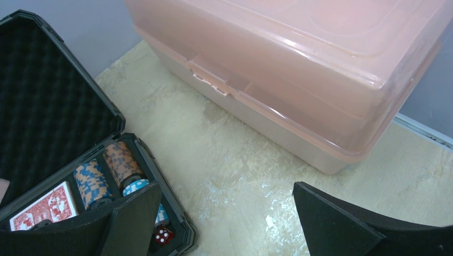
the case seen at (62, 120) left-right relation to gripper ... left
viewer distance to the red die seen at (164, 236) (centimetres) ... 30.0
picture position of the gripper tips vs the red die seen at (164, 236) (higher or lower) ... higher
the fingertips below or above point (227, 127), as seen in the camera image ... below
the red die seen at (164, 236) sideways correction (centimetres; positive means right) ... -8.4
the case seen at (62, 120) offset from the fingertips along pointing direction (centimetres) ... 20.4
